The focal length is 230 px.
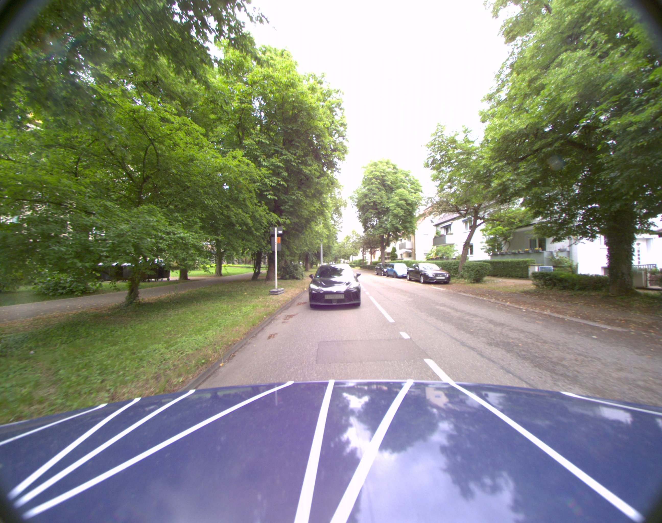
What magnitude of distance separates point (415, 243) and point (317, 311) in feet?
120

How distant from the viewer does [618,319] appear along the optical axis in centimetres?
638

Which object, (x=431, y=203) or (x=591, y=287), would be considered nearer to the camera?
(x=591, y=287)

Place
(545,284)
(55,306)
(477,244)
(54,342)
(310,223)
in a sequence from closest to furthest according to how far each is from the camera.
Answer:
1. (54,342)
2. (55,306)
3. (545,284)
4. (310,223)
5. (477,244)

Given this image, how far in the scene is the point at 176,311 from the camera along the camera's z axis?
7.32m

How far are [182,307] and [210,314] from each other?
195cm

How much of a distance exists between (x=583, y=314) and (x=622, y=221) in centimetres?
337

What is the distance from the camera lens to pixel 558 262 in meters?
15.2

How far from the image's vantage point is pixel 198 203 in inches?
259

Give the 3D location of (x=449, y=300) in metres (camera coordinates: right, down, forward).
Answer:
(4.79, 1.51, 9.54)

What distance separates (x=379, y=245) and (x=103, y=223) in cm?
3581

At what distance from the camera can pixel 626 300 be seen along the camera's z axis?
736 centimetres

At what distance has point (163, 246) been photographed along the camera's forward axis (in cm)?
484

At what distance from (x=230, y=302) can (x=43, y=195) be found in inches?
229

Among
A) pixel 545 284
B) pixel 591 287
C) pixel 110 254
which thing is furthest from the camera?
pixel 545 284

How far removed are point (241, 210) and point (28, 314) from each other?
6.66 metres

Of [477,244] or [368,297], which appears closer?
[368,297]

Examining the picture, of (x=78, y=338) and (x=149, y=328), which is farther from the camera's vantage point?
(x=149, y=328)

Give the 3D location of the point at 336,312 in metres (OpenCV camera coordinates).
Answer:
(0.15, 1.66, 8.05)

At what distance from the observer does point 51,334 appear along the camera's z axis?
5.01 m

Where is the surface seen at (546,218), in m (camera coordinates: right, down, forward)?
(8.74, -1.84, 9.50)

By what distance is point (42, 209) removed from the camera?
3.88 meters

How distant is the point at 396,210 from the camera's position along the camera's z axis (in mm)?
29950
